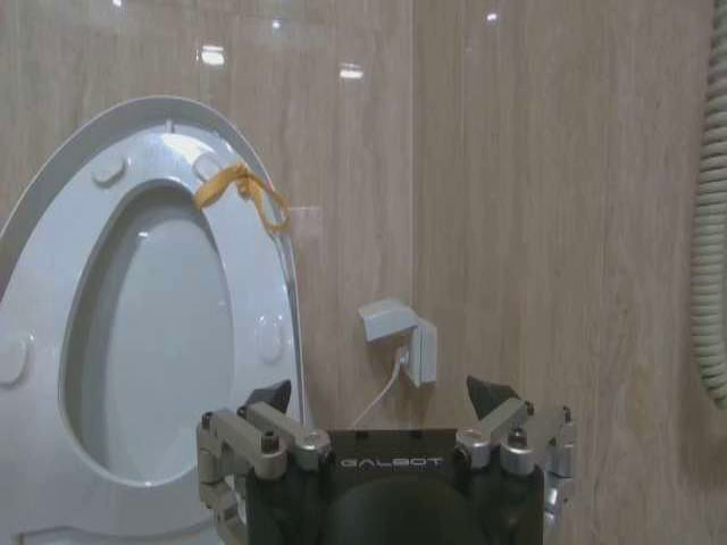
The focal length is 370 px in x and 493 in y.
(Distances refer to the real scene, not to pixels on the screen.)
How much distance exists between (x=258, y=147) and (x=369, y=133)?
24.6 centimetres

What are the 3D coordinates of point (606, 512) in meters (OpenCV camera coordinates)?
(0.229, 0.172, 0.341)

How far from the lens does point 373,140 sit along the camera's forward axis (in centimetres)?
83.1

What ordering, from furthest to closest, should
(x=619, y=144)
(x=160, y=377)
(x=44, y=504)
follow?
(x=160, y=377) → (x=44, y=504) → (x=619, y=144)

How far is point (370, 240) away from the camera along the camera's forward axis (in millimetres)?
825

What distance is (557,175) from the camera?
40.4cm

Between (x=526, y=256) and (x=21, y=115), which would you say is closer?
(x=526, y=256)

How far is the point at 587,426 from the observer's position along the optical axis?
36.2cm

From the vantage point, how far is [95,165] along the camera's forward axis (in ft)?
1.61

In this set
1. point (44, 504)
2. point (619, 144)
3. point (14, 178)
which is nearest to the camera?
point (619, 144)

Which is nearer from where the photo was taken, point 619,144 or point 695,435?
point 695,435

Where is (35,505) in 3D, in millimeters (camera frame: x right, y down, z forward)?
(-365, 194, 397)

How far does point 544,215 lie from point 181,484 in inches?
19.23

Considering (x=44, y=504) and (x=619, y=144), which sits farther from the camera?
(x=44, y=504)

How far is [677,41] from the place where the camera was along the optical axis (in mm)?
282

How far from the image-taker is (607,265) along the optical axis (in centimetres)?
34.1

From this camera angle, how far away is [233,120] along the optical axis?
30.34 inches

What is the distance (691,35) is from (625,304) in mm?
163

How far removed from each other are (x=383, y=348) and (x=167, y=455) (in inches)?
17.98

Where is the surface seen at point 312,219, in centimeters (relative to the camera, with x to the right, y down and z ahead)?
(-11.6, -8.9, 80.4)

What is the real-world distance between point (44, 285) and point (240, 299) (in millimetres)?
236

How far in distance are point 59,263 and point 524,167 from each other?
23.47 inches

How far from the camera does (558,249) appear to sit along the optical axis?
402 millimetres
